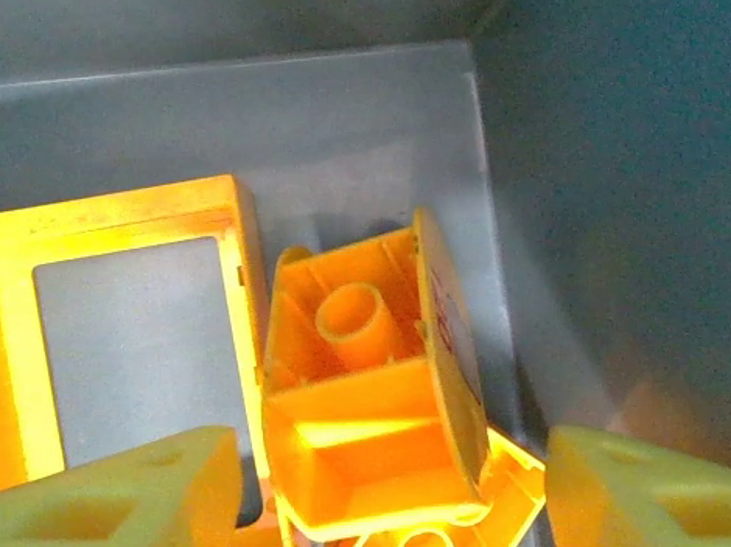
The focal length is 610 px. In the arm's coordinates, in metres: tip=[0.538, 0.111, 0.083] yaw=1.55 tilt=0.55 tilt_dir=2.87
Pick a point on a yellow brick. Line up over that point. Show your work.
Yellow brick: at (366, 395)
Where the gripper would land: (382, 438)
Gap right in the picture ≈ -0.003 m
Gap up in the picture ≈ 0.008 m
Picture right, in the arm's axes = (cos(yaw), sin(yaw)) = (cos(1.55), sin(1.55)) = (0.021, 1.000)
Picture up, in the arm's axes = (-sin(yaw), cos(yaw)) = (-1.000, 0.021)
Move = gap right × picture right + gap up × picture up = -0.003 × (0.021, 1.000) + 0.008 × (-1.000, 0.021) = (-0.008, -0.003) m
Target = tip + move = (0.538, 0.111) + (-0.008, -0.003) = (0.530, 0.108) m
Distance to move = √((-0.008)² + (-0.003)²) = 0.009 m
Lined up to begin with (within 0.02 m)? 0.009 < 0.02, so yes
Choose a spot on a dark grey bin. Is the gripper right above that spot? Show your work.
Dark grey bin: at (226, 131)
Where the gripper would land: (382, 438)
Gap right in the picture ≈ -0.031 m
Gap up in the picture ≈ 0.063 m
Picture right, in the arm's axes = (cos(yaw), sin(yaw)) = (cos(1.55), sin(1.55)) = (0.021, 1.000)
Picture up, in the arm's axes = (-sin(yaw), cos(yaw)) = (-1.000, 0.021)
Move = gap right × picture right + gap up × picture up = -0.031 × (0.021, 1.000) + 0.063 × (-1.000, 0.021) = (-0.064, -0.030) m
Target = tip + move = (0.538, 0.111) + (-0.064, -0.030) = (0.474, 0.081) m
Distance to move = √((-0.064)² + (-0.030)²) = 0.071 m
Lined up (within 0.02 m)? 0.071 ≥ 0.02, so no
